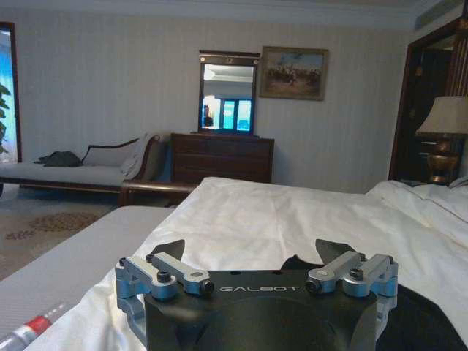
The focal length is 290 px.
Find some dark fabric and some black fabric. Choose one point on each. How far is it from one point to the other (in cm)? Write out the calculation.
Dark fabric: at (59, 159), depth ≈ 347.6 cm
Black fabric: at (418, 325), depth ≈ 44.7 cm
Difference in the image plane ≈ 246.7 cm
Depth difference = 347.6 - 44.7 = 302.9 cm
Distance = √(difference in the image plane² + depth difference²) = √(246.7² + 302.9²) = 390.7 cm
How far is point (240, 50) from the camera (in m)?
3.501
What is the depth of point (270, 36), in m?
3.466
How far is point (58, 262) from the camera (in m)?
1.011
